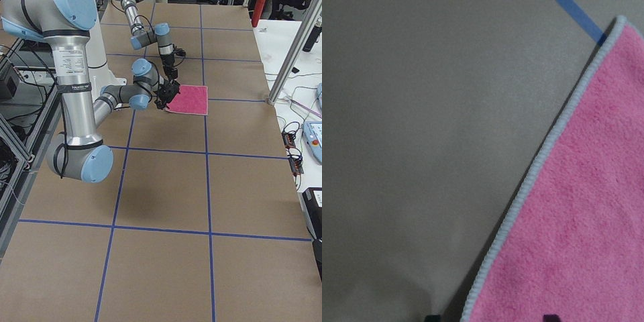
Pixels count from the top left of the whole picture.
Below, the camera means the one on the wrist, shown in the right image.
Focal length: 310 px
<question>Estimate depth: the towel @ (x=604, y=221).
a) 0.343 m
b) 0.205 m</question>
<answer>b) 0.205 m</answer>
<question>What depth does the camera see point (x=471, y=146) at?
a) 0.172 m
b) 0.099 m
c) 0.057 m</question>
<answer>a) 0.172 m</answer>
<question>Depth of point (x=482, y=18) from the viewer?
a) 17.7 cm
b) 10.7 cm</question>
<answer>a) 17.7 cm</answer>
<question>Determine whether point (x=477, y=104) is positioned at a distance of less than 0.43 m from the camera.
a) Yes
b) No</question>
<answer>a) Yes</answer>
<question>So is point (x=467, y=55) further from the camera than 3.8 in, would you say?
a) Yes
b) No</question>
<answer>a) Yes</answer>
